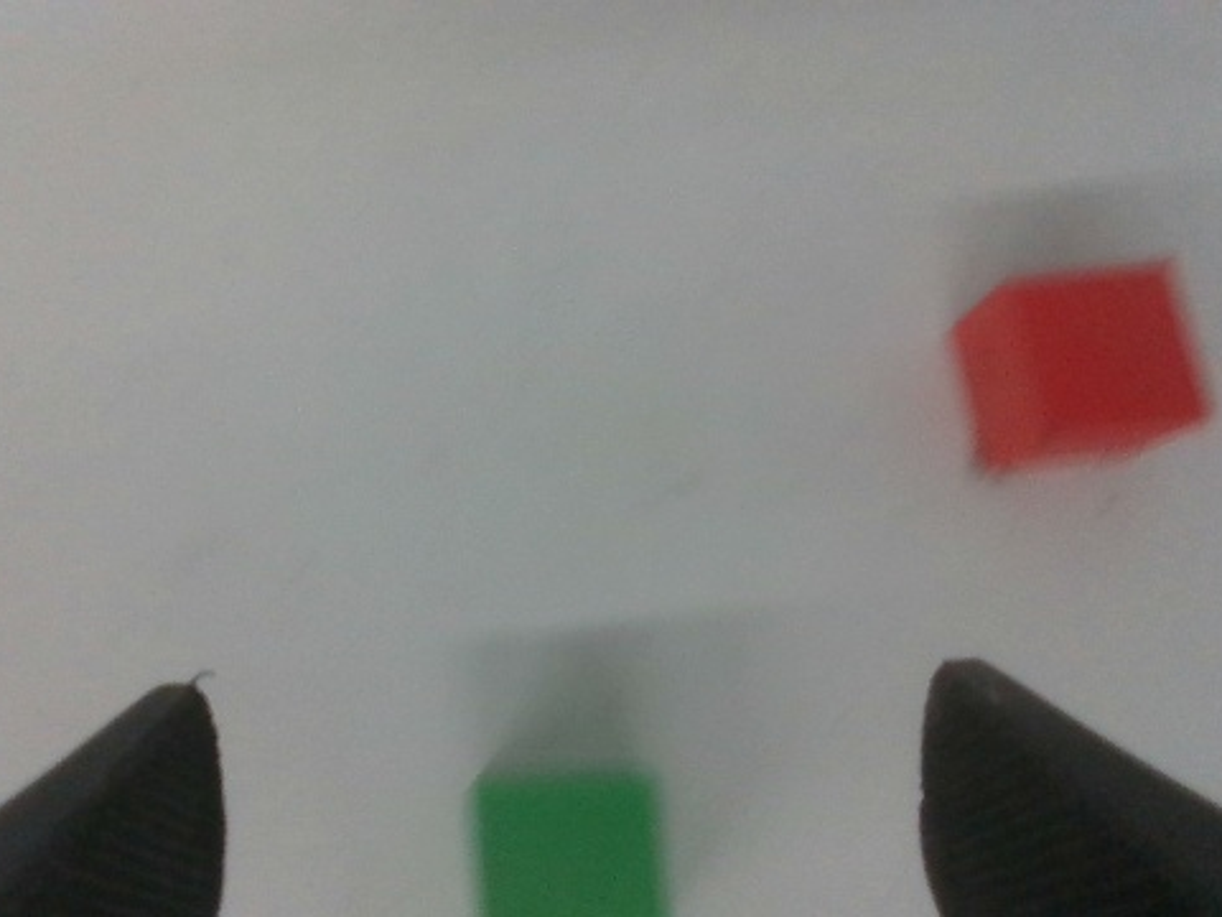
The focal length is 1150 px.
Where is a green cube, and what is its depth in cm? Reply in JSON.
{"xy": [563, 824], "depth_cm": 30.1}
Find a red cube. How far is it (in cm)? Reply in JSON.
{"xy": [1073, 340], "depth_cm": 32.1}
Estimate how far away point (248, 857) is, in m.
0.35
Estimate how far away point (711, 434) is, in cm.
37.3
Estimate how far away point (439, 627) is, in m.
0.36
